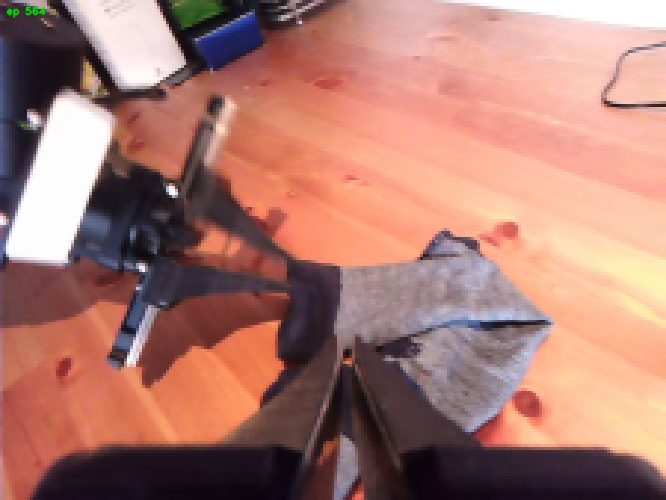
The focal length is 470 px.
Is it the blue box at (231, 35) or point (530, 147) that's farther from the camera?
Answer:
The blue box at (231, 35)
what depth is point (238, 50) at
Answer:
About 67.2 centimetres
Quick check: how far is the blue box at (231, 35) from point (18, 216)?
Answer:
About 54.5 centimetres
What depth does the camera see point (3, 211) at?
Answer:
About 19.2 centimetres
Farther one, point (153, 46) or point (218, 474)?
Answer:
Point (153, 46)
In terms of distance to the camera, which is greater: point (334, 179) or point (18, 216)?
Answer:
Point (334, 179)
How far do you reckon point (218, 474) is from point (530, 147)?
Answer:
About 39.6 centimetres
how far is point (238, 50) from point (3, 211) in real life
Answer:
About 54.9 centimetres
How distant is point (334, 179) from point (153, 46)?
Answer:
About 40.2 centimetres
